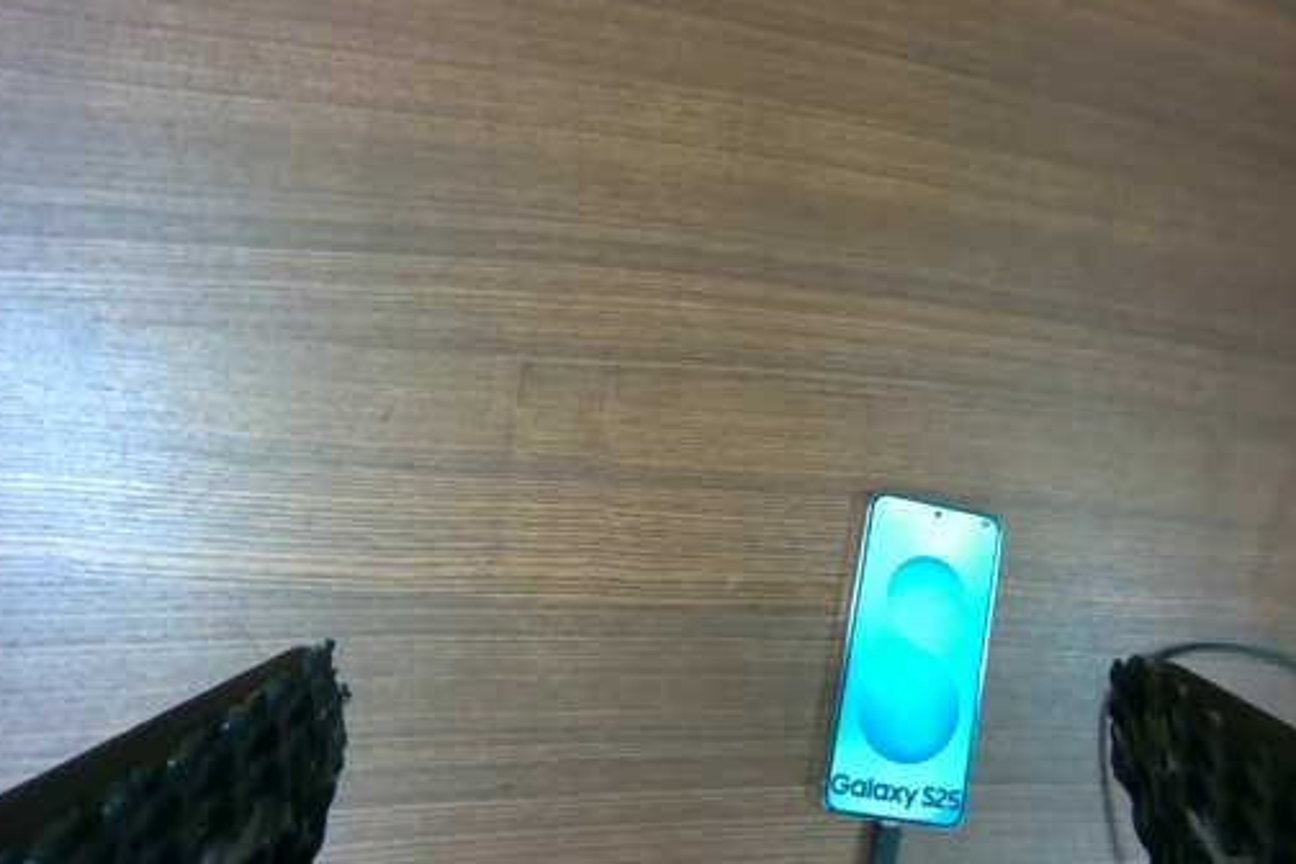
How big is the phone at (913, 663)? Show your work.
Real size ≈ 14.4 cm
Edges: (891, 817), (936, 504)
Size in the image = √((936 - 891)² + (817 - 504)²) = 316 px
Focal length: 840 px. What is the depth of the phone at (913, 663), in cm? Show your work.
Depth = focal length × real size / size in the image = 840 × 14.4 / 316 = 38.3 cm
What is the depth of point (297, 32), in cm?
37.3
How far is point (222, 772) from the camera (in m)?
0.08
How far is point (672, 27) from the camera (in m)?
0.42
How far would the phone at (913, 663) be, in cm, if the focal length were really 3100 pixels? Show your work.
Depth = focal length × real size / size in the image = 3100 × 14.4 / 316 = 141.3 cm
